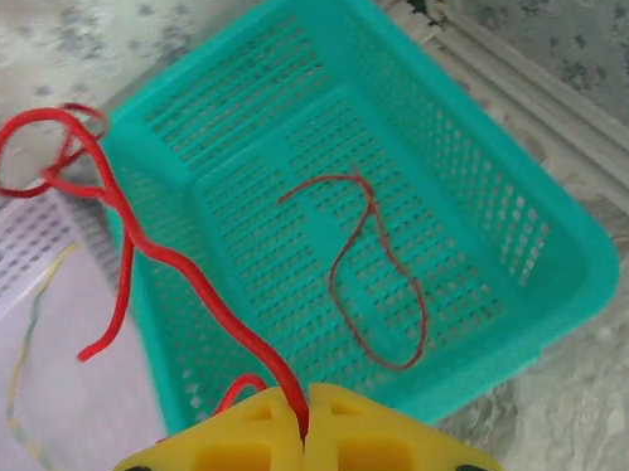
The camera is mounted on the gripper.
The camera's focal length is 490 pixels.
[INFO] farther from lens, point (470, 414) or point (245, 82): Point (245, 82)
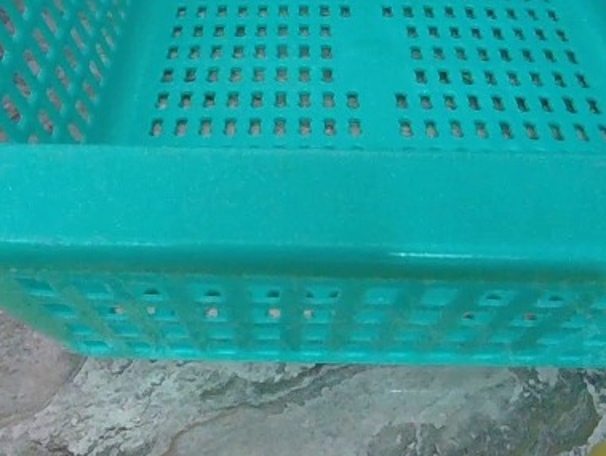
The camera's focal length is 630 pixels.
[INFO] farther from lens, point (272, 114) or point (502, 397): Point (272, 114)
